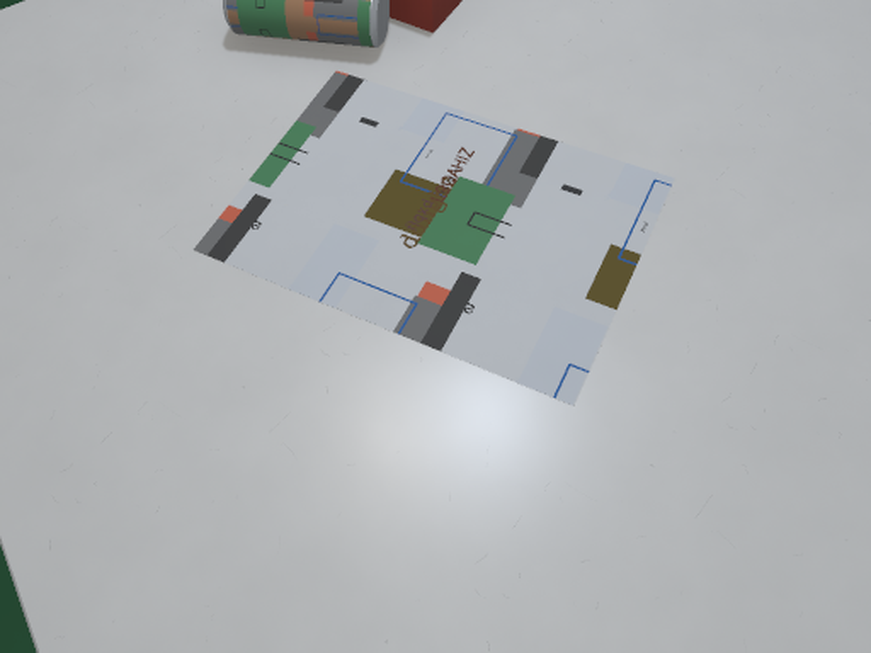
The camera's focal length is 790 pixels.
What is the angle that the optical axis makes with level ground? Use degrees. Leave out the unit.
58
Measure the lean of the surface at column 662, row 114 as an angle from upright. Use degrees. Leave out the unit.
90
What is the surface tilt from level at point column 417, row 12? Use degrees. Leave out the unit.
90
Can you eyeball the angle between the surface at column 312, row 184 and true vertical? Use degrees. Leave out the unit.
90
